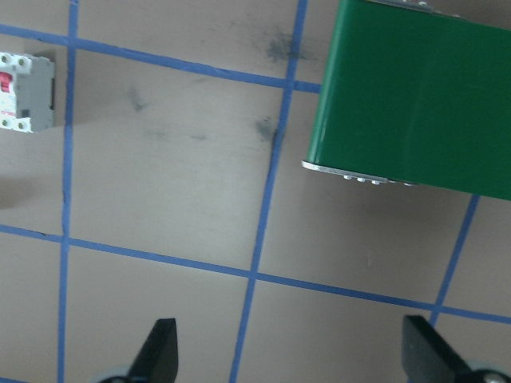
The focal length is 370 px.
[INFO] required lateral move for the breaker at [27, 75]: Left
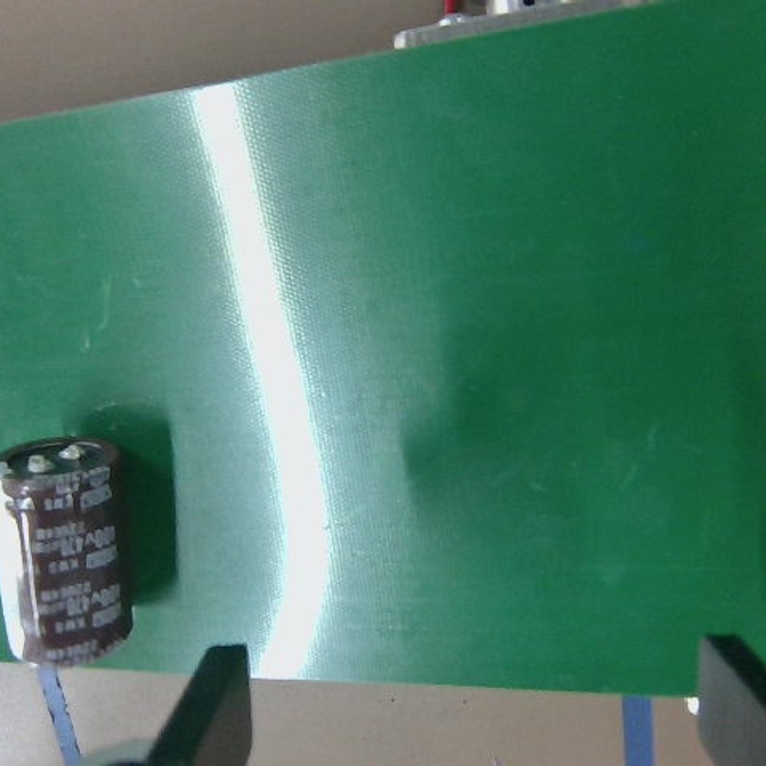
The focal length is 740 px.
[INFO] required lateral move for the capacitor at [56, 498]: Left
